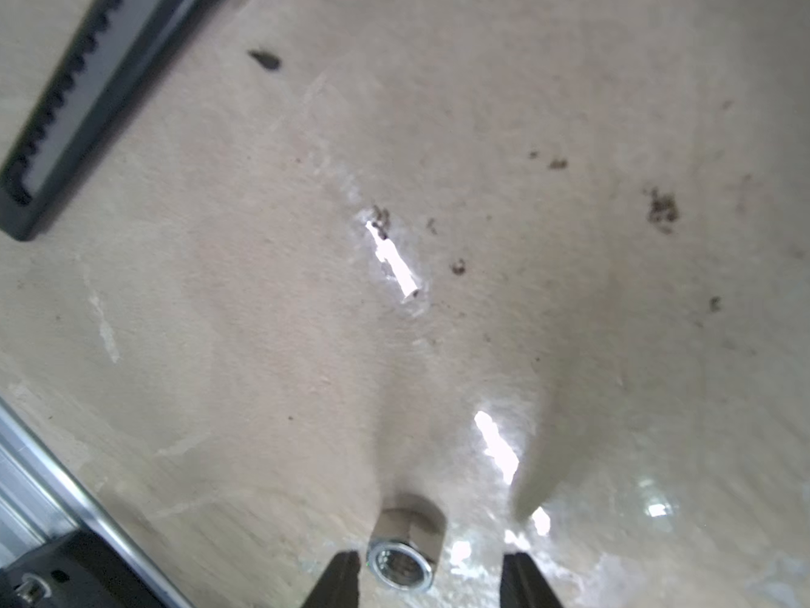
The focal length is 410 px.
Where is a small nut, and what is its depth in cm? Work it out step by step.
Pixel: (406, 540)
Edges: (393, 587), (415, 510)
Apparent size = √((415 − 393)² + (587 − 510)²) = 80 px
Real size ≈ 2.0 cm
Distance = focal length × real size / apparent size = 410 × 2.0 / 80 = 10.2 cm
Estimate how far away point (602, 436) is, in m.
0.083
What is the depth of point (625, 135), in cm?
6.2
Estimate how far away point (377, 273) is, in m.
0.081
